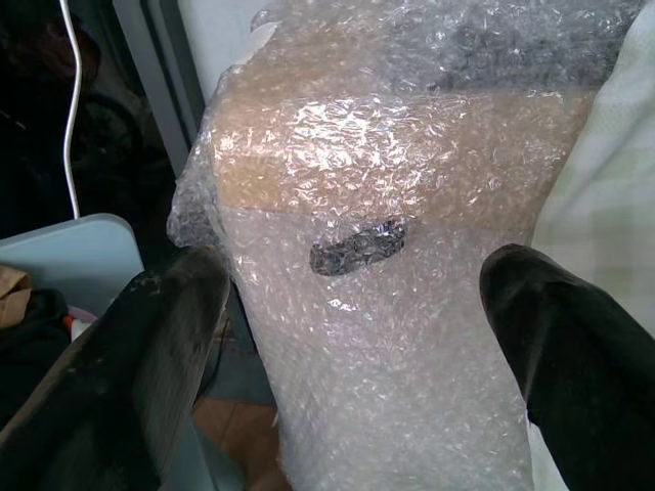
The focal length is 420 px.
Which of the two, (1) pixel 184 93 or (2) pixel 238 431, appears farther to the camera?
(2) pixel 238 431

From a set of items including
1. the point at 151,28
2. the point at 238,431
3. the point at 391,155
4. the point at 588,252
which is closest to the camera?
the point at 588,252

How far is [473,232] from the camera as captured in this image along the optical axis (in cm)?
17.2

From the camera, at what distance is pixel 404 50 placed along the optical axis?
0.574 feet

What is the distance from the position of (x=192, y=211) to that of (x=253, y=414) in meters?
0.782

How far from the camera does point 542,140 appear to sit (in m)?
0.151

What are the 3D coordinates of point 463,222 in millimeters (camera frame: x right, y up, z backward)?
(54, 10, -172)

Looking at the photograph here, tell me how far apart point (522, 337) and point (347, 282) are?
126mm

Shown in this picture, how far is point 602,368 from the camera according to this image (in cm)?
6.1

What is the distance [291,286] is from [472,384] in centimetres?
10.3

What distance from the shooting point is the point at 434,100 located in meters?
0.165

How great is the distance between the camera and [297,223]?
205 mm

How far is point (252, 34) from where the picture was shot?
8.61 inches

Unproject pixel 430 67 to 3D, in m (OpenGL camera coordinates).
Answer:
(0.040, 0.073, -0.168)

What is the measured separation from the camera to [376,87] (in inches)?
6.84

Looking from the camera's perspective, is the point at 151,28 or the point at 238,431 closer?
the point at 151,28

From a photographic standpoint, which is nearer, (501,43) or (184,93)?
(501,43)

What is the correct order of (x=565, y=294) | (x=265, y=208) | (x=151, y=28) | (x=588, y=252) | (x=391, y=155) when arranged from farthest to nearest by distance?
(x=151, y=28) → (x=265, y=208) → (x=391, y=155) → (x=588, y=252) → (x=565, y=294)

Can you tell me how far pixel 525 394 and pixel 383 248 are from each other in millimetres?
112

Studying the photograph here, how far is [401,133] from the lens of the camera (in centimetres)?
17.1

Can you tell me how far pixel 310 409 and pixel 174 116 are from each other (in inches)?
24.82

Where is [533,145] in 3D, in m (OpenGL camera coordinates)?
(0.074, 0.037, -0.153)

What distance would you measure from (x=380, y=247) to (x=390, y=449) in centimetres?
13.1
